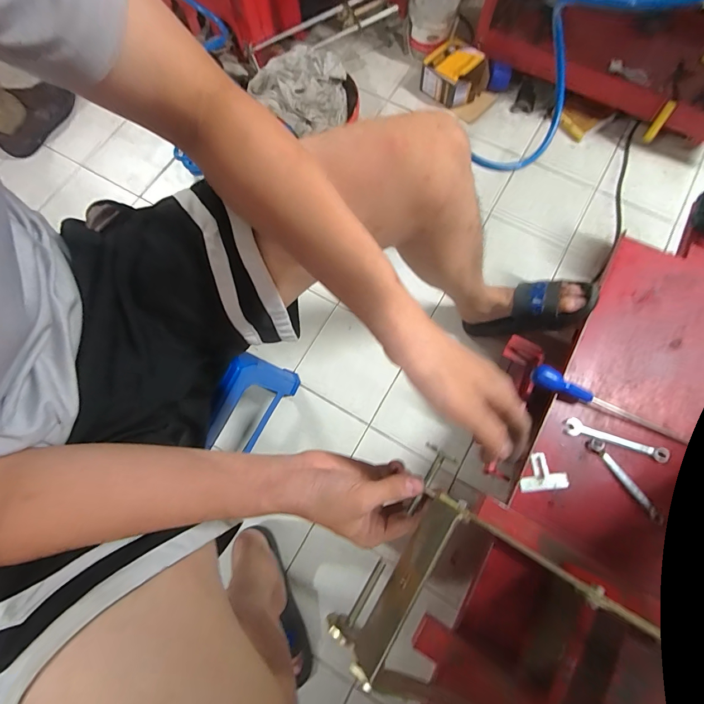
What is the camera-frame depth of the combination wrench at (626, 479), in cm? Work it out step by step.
Edge pixels: (589, 439), (665, 524)
Actual size parallel to the image plane ≈ 16.7 cm
Apparent size = √((665 - 589)² + (524 - 439)²) = 114 px
Focal length ≈ 350 px
Distance from the camera = focal length × actual size / apparent size = 350 × 16.7 / 114 = 51.3 cm
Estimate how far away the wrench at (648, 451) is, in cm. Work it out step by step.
Edge pixels: (563, 423), (669, 459)
Actual size parallel to the image plane ≈ 17.1 cm
Apparent size = √((669 - 563)² + (459 - 423)²) = 112 px
Distance from the camera = focal length × actual size / apparent size = 350 × 17.1 / 112 = 53.4 cm
